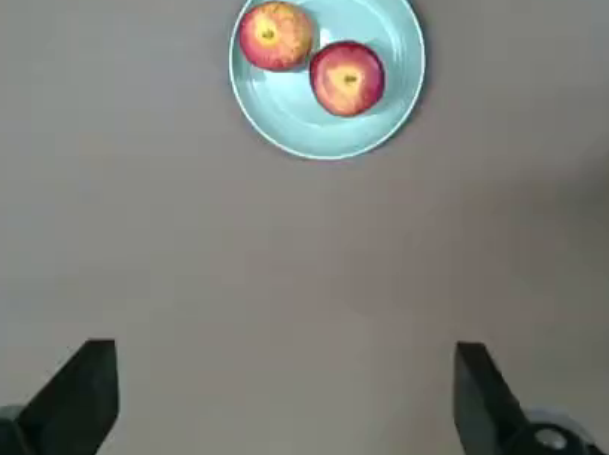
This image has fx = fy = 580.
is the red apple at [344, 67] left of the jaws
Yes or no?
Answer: No
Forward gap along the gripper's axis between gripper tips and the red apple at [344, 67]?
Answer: 400mm
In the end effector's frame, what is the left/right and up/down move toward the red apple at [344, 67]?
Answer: 25mm to the right; 91mm up
